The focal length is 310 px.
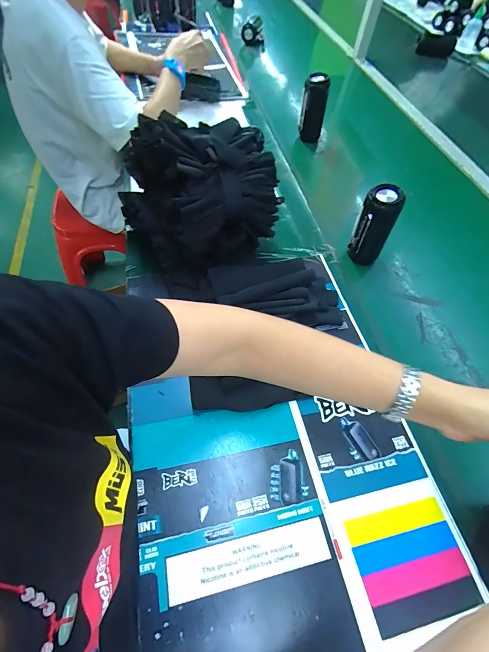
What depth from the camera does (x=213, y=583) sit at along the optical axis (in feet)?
1.108

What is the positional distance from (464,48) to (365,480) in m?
1.597

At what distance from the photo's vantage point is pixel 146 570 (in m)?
0.338

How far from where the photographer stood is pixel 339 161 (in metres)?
1.508

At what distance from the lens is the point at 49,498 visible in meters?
0.185

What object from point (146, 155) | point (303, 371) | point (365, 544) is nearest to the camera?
point (303, 371)

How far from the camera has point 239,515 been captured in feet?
1.231

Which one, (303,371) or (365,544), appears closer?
(303,371)

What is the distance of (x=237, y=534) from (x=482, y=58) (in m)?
1.766

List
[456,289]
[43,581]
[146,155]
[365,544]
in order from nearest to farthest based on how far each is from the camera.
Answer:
1. [43,581]
2. [365,544]
3. [146,155]
4. [456,289]

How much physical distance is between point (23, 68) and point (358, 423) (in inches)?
33.52

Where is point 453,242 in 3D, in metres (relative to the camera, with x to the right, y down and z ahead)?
(0.451, -0.181, 0.679)

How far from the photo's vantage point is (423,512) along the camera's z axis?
38.8 centimetres

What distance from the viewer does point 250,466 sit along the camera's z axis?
1.339 ft

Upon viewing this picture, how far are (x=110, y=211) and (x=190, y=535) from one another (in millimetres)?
868

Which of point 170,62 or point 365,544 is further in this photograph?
point 170,62

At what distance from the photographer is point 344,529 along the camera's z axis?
375mm

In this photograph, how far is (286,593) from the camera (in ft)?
1.110

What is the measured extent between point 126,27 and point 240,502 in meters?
1.370

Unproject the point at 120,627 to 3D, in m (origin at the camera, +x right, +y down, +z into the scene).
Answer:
(-0.122, 0.296, 0.309)

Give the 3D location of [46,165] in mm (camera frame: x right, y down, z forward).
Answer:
(-524, -424, 832)

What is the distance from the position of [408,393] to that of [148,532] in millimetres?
320

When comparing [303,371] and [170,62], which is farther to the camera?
[170,62]
